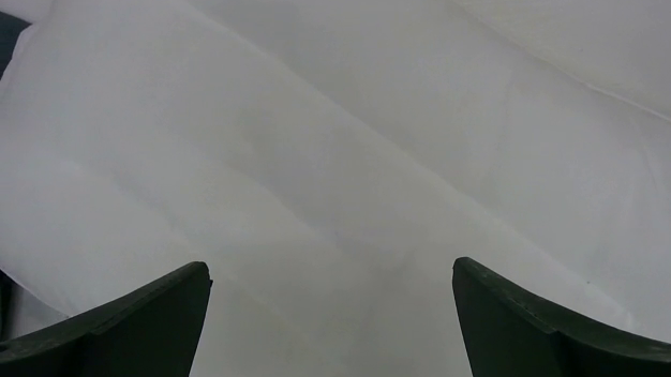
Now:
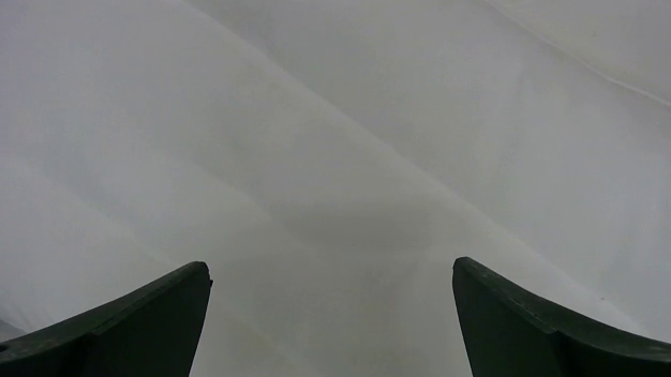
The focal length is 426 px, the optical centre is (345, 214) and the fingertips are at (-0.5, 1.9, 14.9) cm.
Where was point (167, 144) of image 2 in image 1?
[196, 144]
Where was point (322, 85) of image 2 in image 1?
[333, 91]
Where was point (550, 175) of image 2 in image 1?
[538, 170]
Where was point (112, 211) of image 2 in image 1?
[145, 205]
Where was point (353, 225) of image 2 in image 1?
[360, 216]
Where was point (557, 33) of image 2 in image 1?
[544, 47]
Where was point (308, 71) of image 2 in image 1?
[320, 79]
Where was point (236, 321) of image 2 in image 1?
[254, 303]
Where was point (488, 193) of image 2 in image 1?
[482, 187]
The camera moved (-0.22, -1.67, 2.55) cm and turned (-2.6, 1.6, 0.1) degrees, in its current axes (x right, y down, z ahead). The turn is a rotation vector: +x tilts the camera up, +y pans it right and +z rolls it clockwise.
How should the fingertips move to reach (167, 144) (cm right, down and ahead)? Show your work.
In image 1: (196, 144)
Lens distortion: small
Without the rotation = (196, 144) rotated by (2.6, -1.6, -0.1) degrees = (181, 123)
Parallax in y = 123 - 144 = -21 px
Pixels from centre = 123 - 214 = -91 px
Depth = (focal length * move down - pixels from centre * move ahead) / parallax = (426 * (-1.67) - (-91) * 2.55) / (-21) = (-711.42 - (-232.05)) / (-21) = -479.37 / (-21) = 22.8 cm
Right of the camera = (x - centre x) * depth / focal length = (167 - 345) * 22.8 / 426 = -9.5 cm
Down from the camera = (y - centre y) * depth / focal length = (144 - 214) * 22.8 / 426 = -3.7 cm
From the fingertips = (right, down, depth) - fingertips = (-9.5, -3.7, 22.8) - (-0.5, 1.9, 14.9) = (-9.0, -5.6, 7.9) cm
Is that point where the fingertips would close? no
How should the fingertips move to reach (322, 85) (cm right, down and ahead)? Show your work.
In image 1: (333, 91)
Lens distortion: small
Without the rotation = (333, 91) rotated by (2.6, -1.6, -0.1) degrees = (321, 70)
Parallax in y = 70 - 85 = -15 px
Pixels from centre = 70 - 214 = -144 px
Depth = (focal length * move down - pixels from centre * move ahead) / parallax = (426 * (-1.67) - (-144) * 2.55) / (-15) = (-711.42 - (-367.2)) / (-15) = -344.22 / (-15) = 22.9 cm
Right of the camera = (x - centre x) * depth / focal length = (322 - 345) * 22.9 / 426 = -1.2 cm
Down from the camera = (y - centre y) * depth / focal length = (85 - 214) * 22.9 / 426 = -6.9 cm
From the fingertips = (right, down, depth) - fingertips = (-1.2, -6.9, 22.9) - (-0.5, 1.9, 14.9) = (-0.7, -8.8, 8.0) cm
Is that point where the fingertips would close? no
